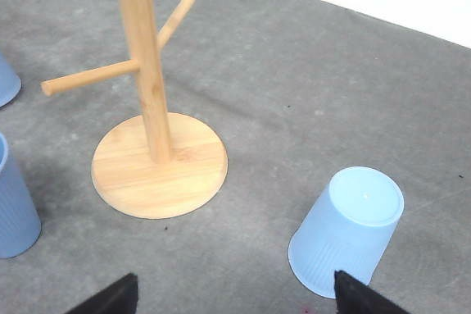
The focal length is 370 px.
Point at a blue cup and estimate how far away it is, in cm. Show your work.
Location: (346, 229)
Opposite edges: (309, 213), (384, 250)
Size in pixels = sqrt((384 - 309)^2 + (250 - 213)^2) = 84 px
Physical size ≈ 6.7 cm
Distance = focal length * physical size / size in pixels = 370 * 6.7 / 84 = 29.5 cm
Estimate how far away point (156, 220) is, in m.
0.38
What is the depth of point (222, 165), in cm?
41.8
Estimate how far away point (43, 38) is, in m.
0.55
